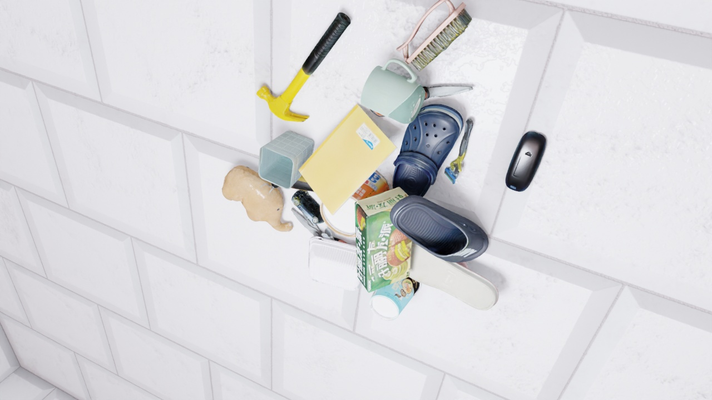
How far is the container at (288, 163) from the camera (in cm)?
120.2
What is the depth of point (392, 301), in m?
1.220
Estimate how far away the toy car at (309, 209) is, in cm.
130.0
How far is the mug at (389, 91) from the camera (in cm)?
99.0
